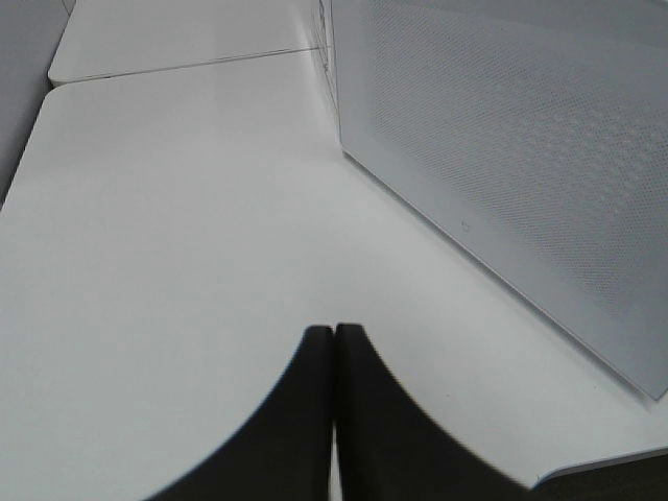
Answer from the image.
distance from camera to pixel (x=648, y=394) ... 35 cm
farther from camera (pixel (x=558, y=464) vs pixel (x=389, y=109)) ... pixel (x=389, y=109)
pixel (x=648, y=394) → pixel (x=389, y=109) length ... 28 cm
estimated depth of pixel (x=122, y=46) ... 76 cm
